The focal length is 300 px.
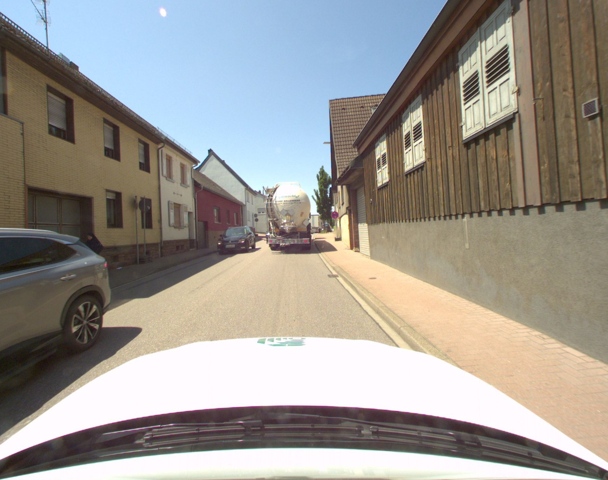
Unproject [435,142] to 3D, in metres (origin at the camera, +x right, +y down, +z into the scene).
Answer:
(2.42, -1.82, 5.75)

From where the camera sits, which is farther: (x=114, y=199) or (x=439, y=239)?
(x=114, y=199)

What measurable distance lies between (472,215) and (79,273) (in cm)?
561

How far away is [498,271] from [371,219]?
6.58 metres

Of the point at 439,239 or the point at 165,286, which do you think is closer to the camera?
the point at 439,239

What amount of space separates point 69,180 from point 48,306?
25.2 feet

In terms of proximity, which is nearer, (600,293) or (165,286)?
(600,293)

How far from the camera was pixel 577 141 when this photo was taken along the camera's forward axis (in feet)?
9.84

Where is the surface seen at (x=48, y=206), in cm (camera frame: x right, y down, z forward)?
(-786, -102, 844)

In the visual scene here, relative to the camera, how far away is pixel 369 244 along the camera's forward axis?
11.6 m

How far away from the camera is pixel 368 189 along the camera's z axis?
36.2 ft

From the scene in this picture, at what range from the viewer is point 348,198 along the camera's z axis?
52.8ft

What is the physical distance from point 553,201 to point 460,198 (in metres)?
1.73

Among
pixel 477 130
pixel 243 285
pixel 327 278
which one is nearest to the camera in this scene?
pixel 477 130

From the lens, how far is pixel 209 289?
23.0 feet

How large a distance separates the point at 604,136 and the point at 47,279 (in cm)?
560

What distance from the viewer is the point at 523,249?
3.84 m

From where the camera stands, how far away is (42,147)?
7800 mm

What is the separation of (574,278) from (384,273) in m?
4.93

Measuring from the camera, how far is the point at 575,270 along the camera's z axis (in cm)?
321

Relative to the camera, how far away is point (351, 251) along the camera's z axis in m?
15.7

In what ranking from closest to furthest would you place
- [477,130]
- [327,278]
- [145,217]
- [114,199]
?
[477,130] → [327,278] → [114,199] → [145,217]

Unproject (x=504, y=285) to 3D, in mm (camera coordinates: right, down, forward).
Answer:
(2617, 585, 4260)
